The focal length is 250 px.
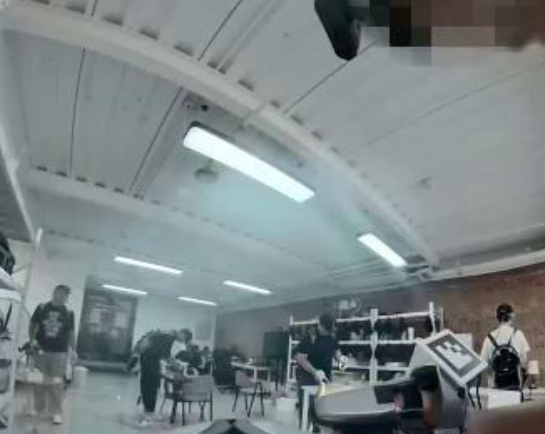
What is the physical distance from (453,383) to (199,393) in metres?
3.555

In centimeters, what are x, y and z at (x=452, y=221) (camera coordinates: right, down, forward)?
(244.6, -6.6, 325.8)

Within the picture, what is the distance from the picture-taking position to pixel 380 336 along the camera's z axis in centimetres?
379.0

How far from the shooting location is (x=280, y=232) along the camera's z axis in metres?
3.789

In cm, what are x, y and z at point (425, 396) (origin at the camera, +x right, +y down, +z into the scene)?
(15.5, 15.7, 18.8)

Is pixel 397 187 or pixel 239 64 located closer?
pixel 239 64

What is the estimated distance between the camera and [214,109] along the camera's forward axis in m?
1.980

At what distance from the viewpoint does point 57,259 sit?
396.9 cm

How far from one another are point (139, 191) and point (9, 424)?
2.785 m

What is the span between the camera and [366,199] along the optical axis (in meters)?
2.703

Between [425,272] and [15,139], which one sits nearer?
[15,139]

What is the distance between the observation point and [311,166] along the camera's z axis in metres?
2.555

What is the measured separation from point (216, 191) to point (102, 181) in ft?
4.472

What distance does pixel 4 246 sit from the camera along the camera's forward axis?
1021 mm

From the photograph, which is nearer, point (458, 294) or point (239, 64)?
point (239, 64)

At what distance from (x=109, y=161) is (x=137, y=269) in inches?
103.07

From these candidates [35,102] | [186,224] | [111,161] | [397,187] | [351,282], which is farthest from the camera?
[351,282]

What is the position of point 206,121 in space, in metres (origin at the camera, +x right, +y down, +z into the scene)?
(-0.515, -0.809, 2.076)

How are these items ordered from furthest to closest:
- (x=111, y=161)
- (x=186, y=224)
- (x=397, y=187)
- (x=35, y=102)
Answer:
(x=186, y=224), (x=397, y=187), (x=111, y=161), (x=35, y=102)

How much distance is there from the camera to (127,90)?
1.754m

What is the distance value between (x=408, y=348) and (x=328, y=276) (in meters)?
1.921

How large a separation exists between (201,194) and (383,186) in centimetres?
203.7

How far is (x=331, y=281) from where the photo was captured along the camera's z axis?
4.749 metres
